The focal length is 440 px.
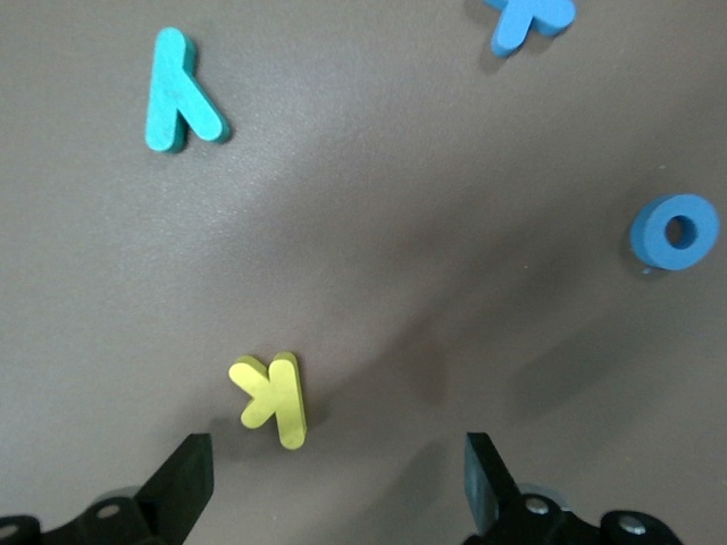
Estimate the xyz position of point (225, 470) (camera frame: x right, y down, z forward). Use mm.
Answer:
(-51, 70, 159)

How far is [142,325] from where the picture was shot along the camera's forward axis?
148 mm

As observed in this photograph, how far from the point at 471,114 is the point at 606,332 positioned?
8.9 cm

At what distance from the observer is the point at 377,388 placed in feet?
0.51

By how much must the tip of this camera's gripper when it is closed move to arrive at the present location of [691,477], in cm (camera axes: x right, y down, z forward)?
(13.3, 1.3, 0.1)

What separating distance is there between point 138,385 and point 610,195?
17.3cm

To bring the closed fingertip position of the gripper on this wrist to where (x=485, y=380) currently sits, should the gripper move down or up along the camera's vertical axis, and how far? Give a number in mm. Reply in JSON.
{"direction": "up", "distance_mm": 26}

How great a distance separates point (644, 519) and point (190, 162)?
154mm

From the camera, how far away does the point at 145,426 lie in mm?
155

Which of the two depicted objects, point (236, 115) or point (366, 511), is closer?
point (236, 115)

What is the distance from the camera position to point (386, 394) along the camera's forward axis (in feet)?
0.51

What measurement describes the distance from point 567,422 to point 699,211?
84 mm

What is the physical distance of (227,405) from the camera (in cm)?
15.4

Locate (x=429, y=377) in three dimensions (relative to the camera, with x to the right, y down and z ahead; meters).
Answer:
(0.022, 0.035, 0.155)

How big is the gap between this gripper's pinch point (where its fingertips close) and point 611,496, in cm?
10.5

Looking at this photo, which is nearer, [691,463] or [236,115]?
[236,115]

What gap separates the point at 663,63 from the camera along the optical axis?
0.454 feet

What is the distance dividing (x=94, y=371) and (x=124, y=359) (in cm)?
1.1

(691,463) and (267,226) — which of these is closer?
(267,226)

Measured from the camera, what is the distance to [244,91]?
0.446ft

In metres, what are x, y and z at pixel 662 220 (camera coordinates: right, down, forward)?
(0.097, -0.019, 0.142)

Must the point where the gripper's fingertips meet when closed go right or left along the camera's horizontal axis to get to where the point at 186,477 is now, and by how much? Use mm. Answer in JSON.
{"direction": "left", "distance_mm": 43}

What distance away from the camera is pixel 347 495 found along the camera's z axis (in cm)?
16.2

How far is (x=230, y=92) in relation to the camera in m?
0.14

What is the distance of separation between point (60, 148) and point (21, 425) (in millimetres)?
97
